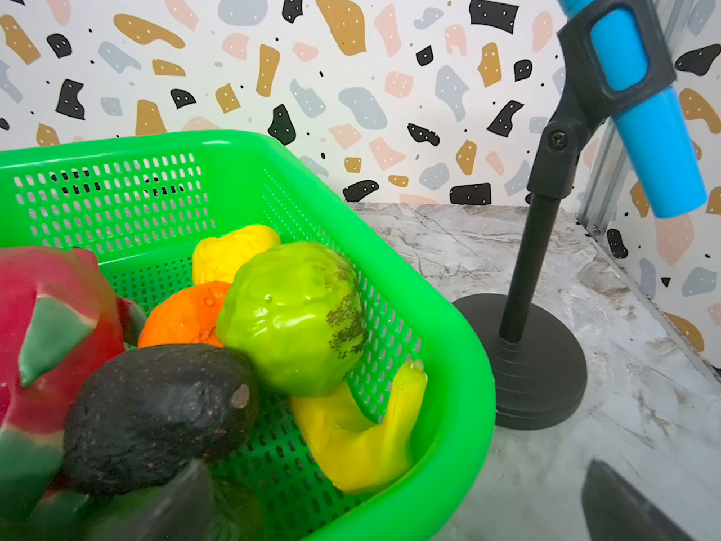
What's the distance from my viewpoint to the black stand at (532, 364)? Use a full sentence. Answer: In this image, the depth of the black stand at (532, 364) is roughly 9.8 inches.
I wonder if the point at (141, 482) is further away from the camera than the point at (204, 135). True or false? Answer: False
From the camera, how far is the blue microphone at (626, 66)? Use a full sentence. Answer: The scene depth at the blue microphone at (626, 66) is 5.9 inches.
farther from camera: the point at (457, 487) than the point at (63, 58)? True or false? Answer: False
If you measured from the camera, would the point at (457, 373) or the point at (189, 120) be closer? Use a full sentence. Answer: Measured from the camera, the closer of the point at (457, 373) and the point at (189, 120) is the point at (457, 373).
